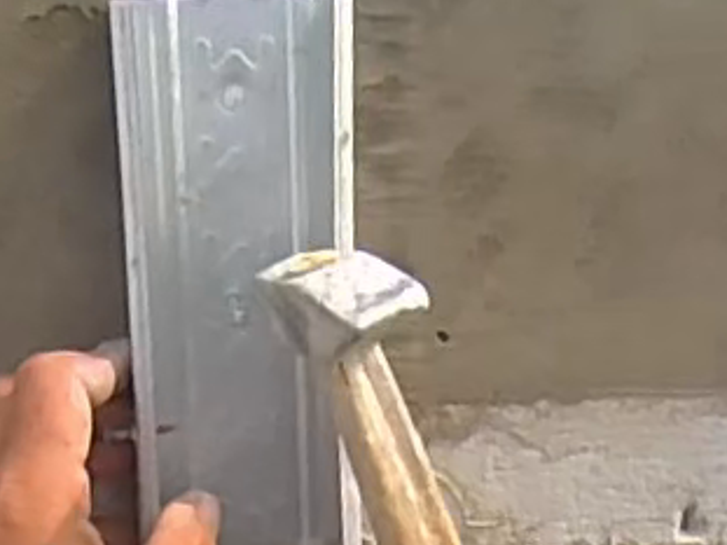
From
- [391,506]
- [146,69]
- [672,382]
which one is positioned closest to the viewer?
[391,506]

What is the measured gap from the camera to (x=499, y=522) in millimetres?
484

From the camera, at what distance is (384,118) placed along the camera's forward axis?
1.469 ft

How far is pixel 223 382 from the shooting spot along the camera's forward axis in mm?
460

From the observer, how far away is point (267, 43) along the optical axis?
43.6cm

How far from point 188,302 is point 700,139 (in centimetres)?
18.3

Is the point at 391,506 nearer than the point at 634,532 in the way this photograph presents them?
Yes

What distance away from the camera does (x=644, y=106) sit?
0.454 meters

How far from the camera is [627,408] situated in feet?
1.580

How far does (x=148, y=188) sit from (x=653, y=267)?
0.583 ft

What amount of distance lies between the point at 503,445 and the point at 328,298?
165mm

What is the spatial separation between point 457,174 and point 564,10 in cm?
6.4

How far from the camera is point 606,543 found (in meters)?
0.491

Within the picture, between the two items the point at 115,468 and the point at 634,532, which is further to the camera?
the point at 634,532

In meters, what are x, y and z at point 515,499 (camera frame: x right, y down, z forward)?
(0.055, 0.082, 0.483)

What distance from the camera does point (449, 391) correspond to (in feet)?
1.544

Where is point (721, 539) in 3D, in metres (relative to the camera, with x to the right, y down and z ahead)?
(0.131, 0.098, 0.494)

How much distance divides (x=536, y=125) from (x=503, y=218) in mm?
34

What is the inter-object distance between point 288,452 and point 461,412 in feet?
0.207

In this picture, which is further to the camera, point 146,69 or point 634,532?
point 634,532

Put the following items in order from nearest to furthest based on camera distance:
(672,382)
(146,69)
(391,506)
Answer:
(391,506) → (146,69) → (672,382)

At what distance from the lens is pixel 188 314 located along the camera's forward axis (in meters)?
0.453

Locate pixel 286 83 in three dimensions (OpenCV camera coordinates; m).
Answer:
(-0.026, -0.063, 0.440)
